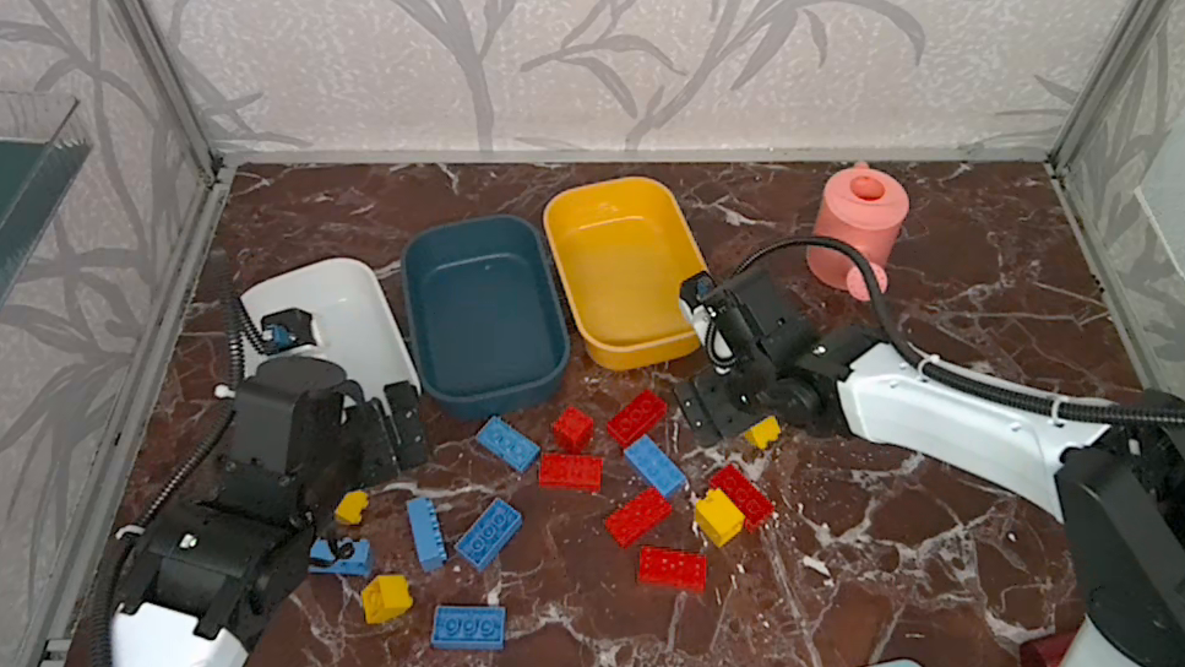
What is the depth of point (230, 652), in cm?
49.8
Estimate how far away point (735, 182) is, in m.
1.212
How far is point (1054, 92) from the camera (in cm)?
119.5
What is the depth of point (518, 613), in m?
0.851
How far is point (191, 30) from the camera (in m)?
1.110
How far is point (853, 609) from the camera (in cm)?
85.3
